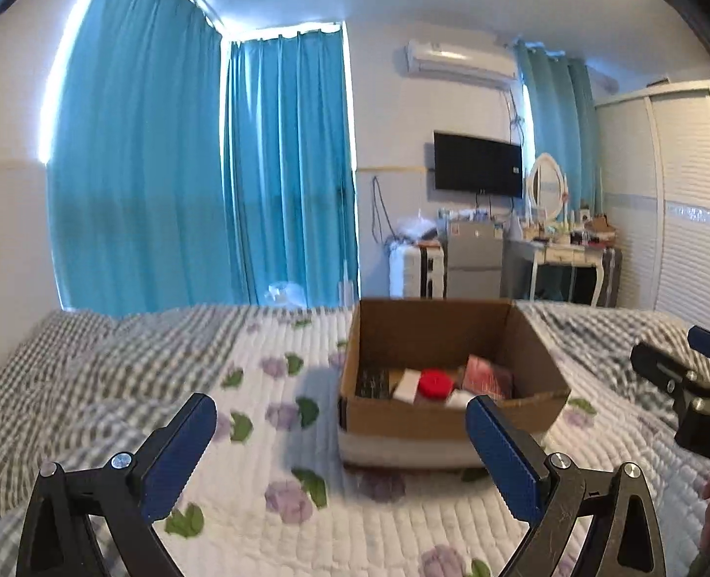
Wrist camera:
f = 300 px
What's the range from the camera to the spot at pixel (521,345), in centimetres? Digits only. 33.5
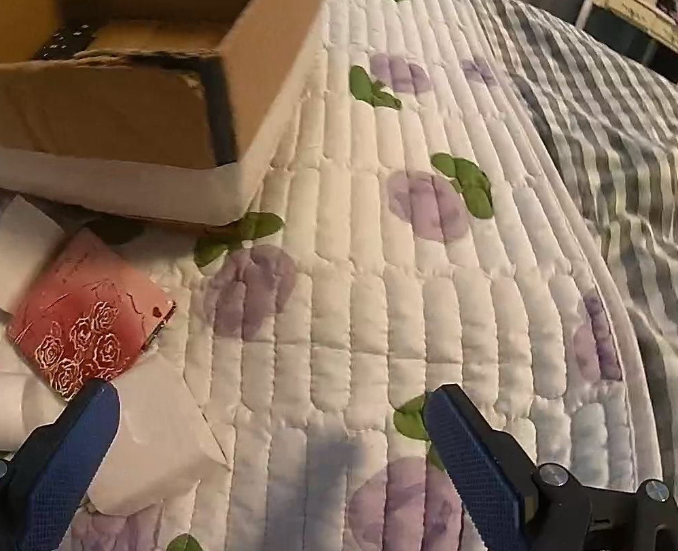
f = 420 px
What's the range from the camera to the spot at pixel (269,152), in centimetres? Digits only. 18.4
